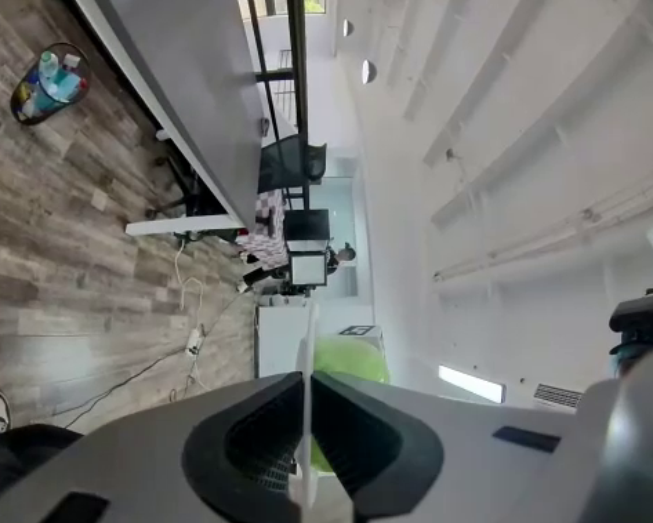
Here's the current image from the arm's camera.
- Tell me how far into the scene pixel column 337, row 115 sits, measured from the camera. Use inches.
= 176.3
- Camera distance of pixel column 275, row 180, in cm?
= 140.1
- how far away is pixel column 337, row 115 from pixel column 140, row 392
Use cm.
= 578.6
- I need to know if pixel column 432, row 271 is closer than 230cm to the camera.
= No
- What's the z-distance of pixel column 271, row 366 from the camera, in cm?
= 289.0
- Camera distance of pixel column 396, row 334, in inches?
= 147.3
